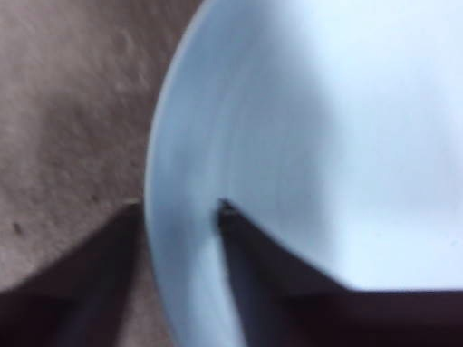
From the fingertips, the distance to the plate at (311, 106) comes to 5.8 centimetres.
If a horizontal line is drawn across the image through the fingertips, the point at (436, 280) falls below it.
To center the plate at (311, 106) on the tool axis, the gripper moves 4.5 centimetres right and 3.0 centimetres up.
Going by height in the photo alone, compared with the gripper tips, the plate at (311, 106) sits higher.
